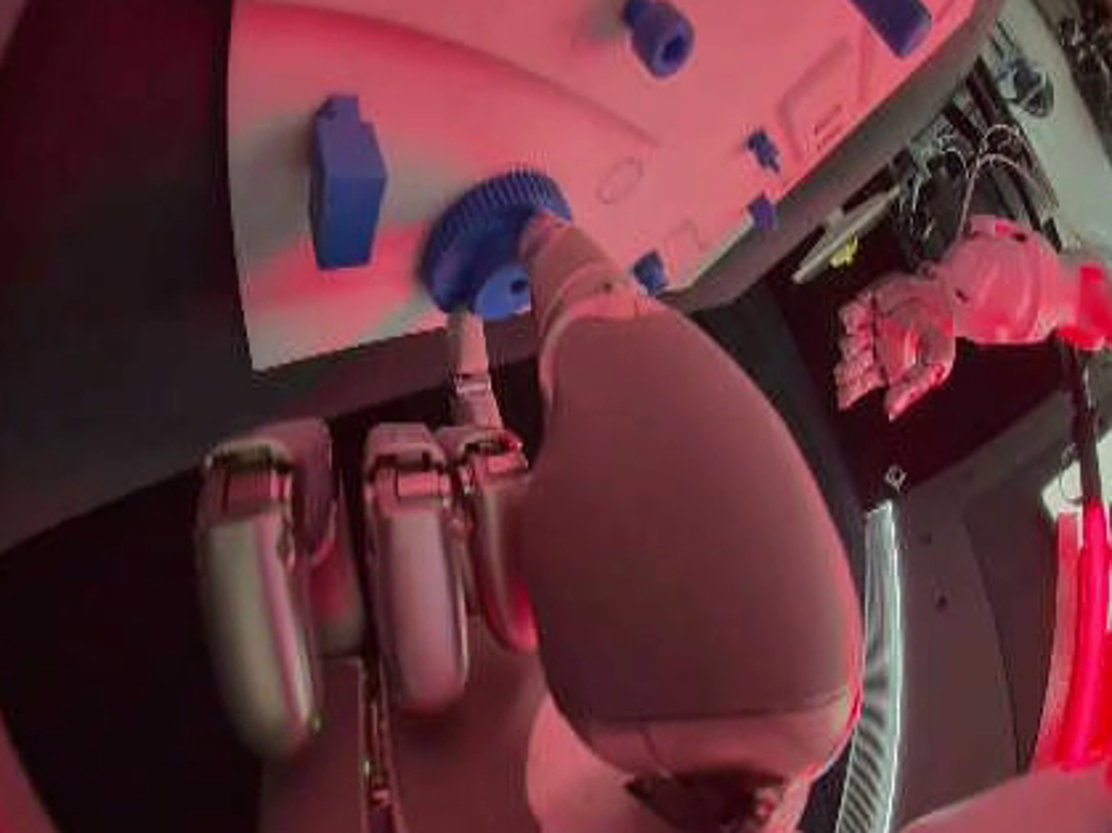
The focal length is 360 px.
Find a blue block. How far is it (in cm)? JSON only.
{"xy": [346, 165], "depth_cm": 5.6}
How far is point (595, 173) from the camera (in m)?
0.14
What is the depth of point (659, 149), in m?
0.14
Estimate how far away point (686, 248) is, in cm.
27.0
